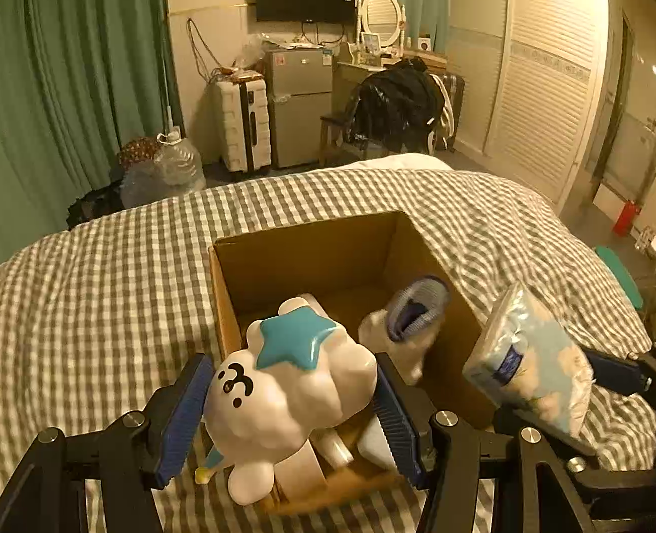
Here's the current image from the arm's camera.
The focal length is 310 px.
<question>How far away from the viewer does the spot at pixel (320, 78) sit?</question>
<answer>168.2 cm</answer>
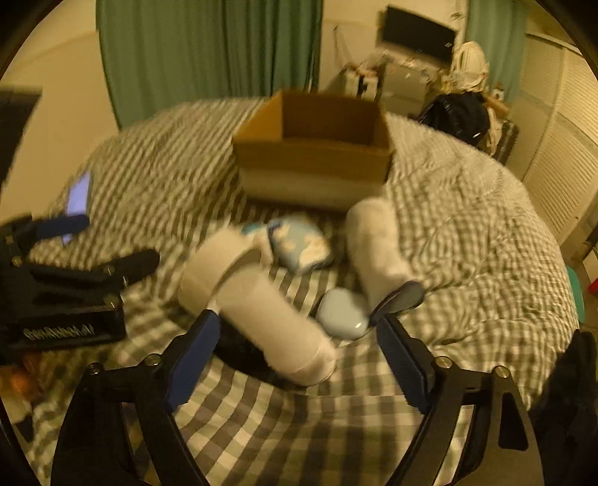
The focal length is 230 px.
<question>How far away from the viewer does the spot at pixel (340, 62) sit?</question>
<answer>160.5 cm</answer>
